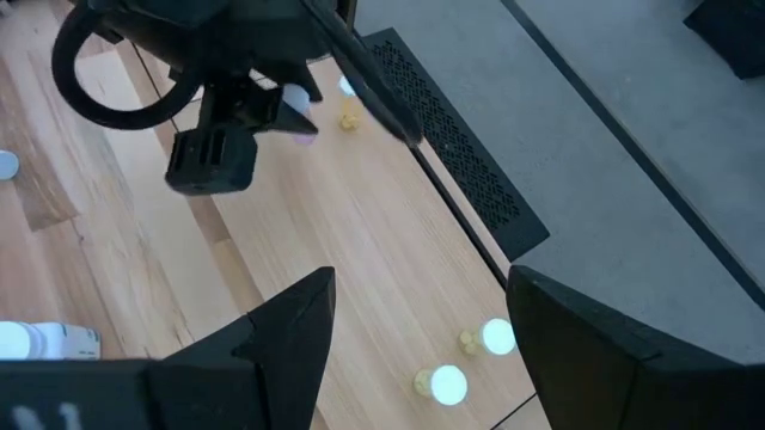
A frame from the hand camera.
- How far forward must the end effector still travel before its fingertips come level with the white bottle at (46, 341)?
- 12.7 cm
- Operator question: is the white bottle at (46, 341) to the gripper's left in this view?
- yes
- I'm the arm. In my wrist camera, how far is the white bottle at (46, 341) above or below where I'm pointing?
- down: 12.1 cm
